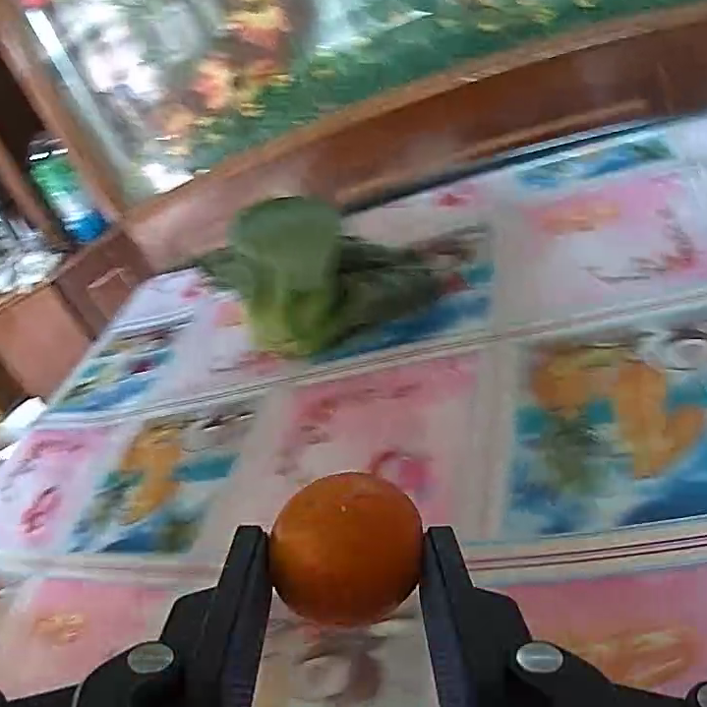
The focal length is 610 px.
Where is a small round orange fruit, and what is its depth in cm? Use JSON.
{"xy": [348, 536], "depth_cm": 10.7}
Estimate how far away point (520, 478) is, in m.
0.25
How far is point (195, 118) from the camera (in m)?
1.26
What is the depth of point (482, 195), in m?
0.46
